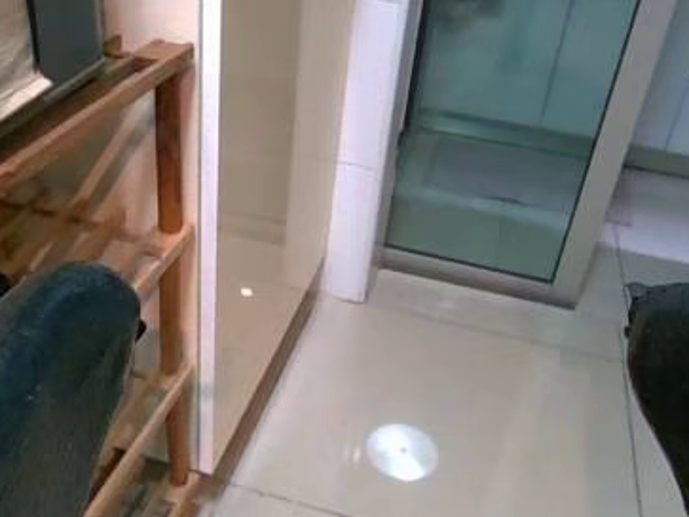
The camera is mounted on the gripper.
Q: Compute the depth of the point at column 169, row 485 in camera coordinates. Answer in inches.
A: 36 in
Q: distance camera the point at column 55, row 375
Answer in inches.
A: 3 in
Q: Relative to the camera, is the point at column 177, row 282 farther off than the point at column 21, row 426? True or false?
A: true
